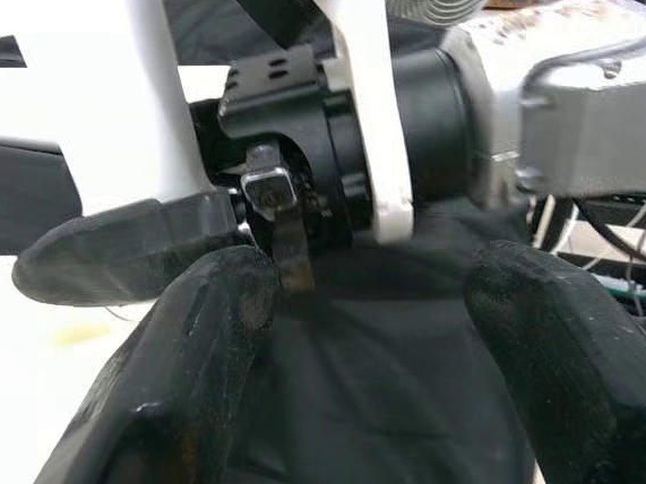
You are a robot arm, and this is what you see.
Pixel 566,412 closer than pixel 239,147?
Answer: yes
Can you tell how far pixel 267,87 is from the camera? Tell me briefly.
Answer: 4.8 in.
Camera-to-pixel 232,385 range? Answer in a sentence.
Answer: It's 2.9 in away.
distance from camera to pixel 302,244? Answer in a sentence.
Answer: Its depth is about 4.6 in.
